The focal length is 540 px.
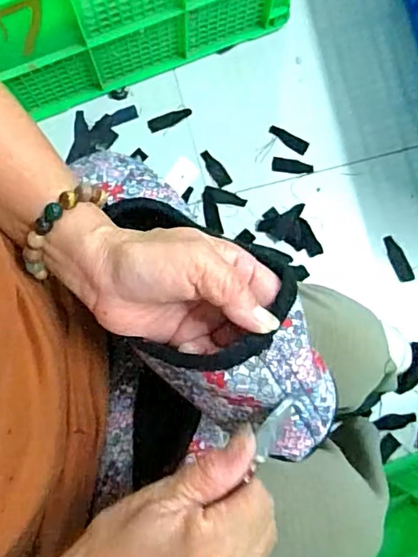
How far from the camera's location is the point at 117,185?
37.6cm

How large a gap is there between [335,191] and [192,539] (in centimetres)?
75.0

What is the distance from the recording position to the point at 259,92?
3.026ft

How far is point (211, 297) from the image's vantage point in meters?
0.274

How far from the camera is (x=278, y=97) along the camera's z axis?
0.925m

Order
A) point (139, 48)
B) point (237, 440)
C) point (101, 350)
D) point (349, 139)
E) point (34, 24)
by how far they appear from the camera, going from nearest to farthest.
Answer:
point (237, 440), point (101, 350), point (34, 24), point (139, 48), point (349, 139)

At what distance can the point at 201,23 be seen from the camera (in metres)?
0.842

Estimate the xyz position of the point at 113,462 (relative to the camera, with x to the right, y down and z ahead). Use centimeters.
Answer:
(-6.6, 12.5, 37.9)

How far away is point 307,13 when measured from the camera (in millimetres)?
970

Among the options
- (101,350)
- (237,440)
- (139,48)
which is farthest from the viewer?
(139,48)

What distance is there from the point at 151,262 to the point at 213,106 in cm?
72.0

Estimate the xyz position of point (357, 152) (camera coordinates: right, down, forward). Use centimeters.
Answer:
(25.7, -22.0, 92.4)

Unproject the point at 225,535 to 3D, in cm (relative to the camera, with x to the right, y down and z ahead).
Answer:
(0.7, 11.7, 25.9)

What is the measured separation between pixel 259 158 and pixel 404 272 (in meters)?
0.306

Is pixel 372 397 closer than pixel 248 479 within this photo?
No

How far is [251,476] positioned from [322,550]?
158 mm

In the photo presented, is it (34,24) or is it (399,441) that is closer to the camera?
(34,24)

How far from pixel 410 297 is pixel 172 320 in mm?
690

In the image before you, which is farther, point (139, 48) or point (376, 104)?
point (376, 104)

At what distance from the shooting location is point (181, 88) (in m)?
0.921

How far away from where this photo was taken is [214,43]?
0.906 metres

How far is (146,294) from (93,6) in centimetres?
58.4

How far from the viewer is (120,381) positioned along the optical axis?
399 millimetres
